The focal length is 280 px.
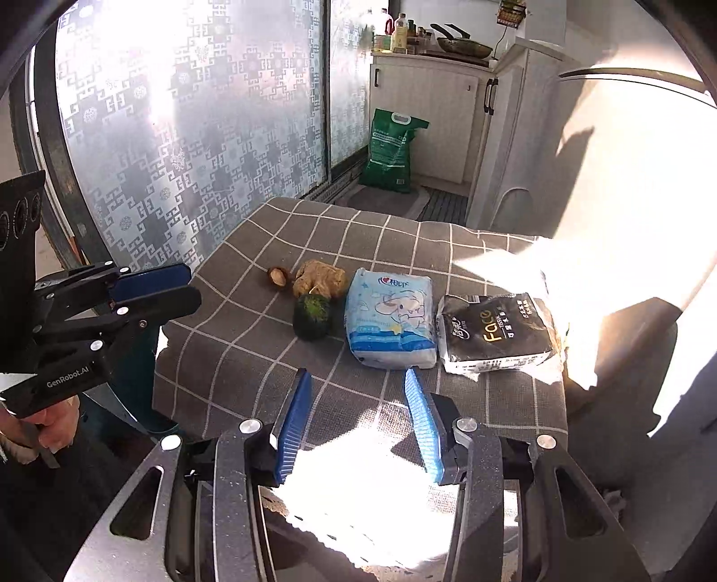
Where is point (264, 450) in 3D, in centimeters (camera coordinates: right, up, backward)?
(-2.9, -4.5, -7.2)

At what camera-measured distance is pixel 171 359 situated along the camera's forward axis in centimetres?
15.4

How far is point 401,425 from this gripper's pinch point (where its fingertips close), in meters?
0.035

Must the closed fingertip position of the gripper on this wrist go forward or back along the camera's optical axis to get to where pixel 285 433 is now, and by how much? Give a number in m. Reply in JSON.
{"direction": "back", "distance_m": 0.050}

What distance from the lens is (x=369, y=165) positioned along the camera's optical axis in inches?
50.45

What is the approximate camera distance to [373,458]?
11.9cm

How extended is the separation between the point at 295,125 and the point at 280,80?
180 millimetres

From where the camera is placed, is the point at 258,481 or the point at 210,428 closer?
the point at 258,481

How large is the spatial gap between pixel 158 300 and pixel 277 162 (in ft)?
2.588

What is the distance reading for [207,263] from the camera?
0.632 ft

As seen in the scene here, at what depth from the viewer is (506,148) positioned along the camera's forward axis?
409 millimetres

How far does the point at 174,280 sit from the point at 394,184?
130.7cm

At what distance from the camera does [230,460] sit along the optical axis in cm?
6.1

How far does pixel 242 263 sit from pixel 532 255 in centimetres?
27.5

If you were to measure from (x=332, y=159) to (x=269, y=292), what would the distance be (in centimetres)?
113.7

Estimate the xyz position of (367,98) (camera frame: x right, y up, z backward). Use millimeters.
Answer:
(50, 1125, -1220)

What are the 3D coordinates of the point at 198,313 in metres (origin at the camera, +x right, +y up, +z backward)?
(-0.116, -0.008, -0.176)

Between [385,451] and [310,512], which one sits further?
[310,512]

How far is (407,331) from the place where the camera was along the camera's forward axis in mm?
164

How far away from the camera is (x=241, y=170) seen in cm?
63.4

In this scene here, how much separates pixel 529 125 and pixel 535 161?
0.070m

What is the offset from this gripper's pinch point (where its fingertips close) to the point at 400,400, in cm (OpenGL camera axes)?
(2.3, -2.0, -2.2)

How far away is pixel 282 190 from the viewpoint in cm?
84.9

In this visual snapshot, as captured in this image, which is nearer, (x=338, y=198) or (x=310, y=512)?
(x=310, y=512)

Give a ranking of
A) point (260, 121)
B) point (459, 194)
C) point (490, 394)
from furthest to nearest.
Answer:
point (459, 194)
point (260, 121)
point (490, 394)

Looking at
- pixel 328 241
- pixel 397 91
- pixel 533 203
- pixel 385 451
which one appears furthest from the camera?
pixel 397 91

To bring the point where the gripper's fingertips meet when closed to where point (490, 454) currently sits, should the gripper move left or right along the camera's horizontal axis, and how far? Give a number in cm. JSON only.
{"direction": "right", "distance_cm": 3.5}
